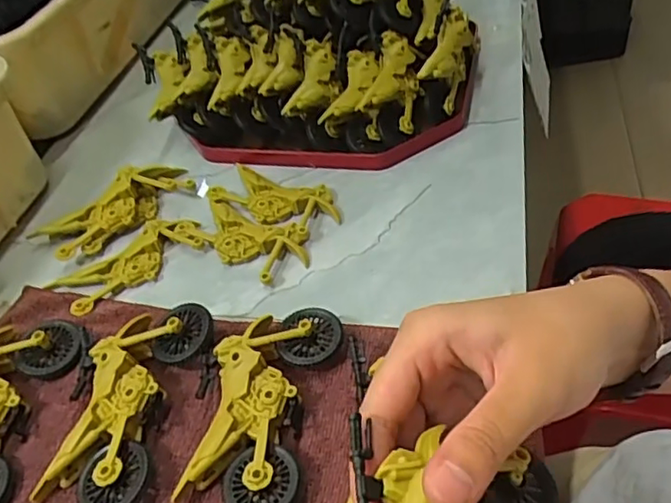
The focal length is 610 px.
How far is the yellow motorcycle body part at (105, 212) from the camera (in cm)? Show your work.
Endpoints: (55, 253), (187, 170)
Physical span ≈ 11.4 cm
Span in the image = √((187 - 55)² + (253 - 170)²) = 156 px
Depth = focal length × physical span / span in the image = 610 × 11.4 / 156 = 44.6 cm
